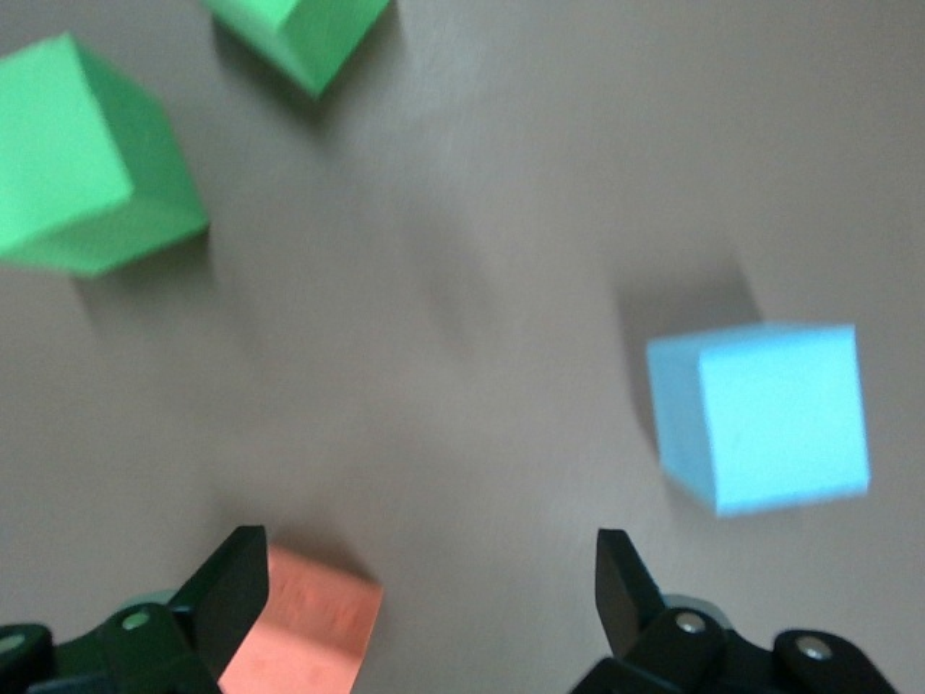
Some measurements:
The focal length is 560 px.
wrist image vertical delta from the gripper axis to the orange block near (x=307, y=644): 0.05 m down.
the orange block near (x=307, y=644) lateral offset relative to the gripper: 0.05 m left.
the light blue cube near (x=759, y=404) left/right of gripper: Right.
approach-axis distance from fingertips to the orange block near (x=307, y=644): 0.05 m.
the light blue cube near (x=759, y=404) ahead of fingertips along the gripper's pointing direction: 0.05 m.
